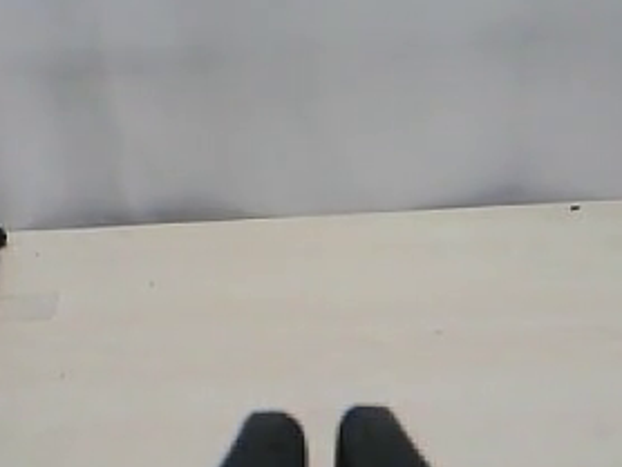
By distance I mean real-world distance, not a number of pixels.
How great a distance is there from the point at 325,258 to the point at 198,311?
9.7 cm

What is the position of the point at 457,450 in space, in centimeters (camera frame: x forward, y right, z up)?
(49.5, 6.5, -9.7)

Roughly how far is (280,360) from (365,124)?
0.220m

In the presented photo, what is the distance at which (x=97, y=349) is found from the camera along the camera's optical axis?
601mm

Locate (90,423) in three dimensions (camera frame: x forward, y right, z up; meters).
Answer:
(0.534, -0.107, -0.093)

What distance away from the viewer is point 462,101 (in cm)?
73.0

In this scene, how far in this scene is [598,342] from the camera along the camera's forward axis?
574mm

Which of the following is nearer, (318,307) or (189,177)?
(318,307)

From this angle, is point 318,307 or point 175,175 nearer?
point 318,307

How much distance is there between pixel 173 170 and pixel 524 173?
0.240 meters

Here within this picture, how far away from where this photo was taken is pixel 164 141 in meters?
0.747

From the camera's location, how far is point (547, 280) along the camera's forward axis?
0.643 meters

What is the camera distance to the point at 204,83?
0.727 meters

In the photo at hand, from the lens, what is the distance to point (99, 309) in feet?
2.117

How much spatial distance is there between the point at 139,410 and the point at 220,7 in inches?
11.11

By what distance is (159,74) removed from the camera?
723 mm

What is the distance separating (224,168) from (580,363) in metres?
0.299

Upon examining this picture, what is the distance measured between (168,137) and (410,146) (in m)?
0.164

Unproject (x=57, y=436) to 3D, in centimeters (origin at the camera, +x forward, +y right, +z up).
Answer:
(52.6, -12.2, -9.8)

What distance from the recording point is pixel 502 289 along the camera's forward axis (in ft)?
2.084
